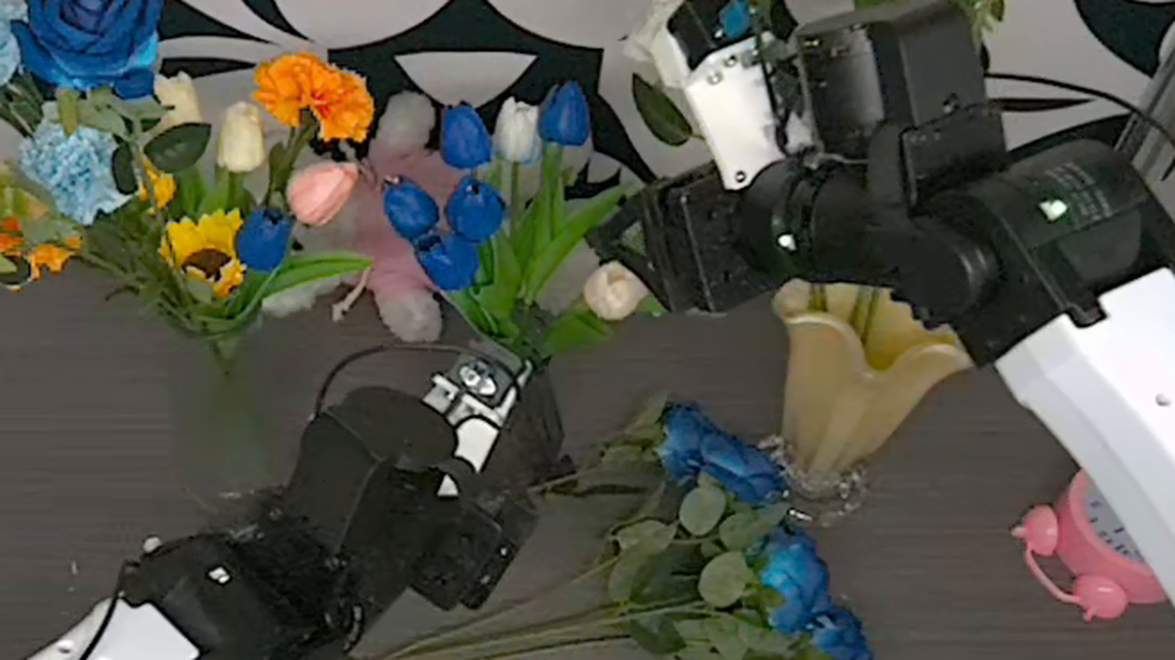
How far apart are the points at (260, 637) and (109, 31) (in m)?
0.288
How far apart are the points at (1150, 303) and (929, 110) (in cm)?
11.1
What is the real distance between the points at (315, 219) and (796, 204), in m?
0.315
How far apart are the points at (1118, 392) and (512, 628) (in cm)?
54.9
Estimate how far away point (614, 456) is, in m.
1.042
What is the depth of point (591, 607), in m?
0.977
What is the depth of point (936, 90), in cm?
53.8
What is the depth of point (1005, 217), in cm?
49.7
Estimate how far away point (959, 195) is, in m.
0.510
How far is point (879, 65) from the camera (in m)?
0.547
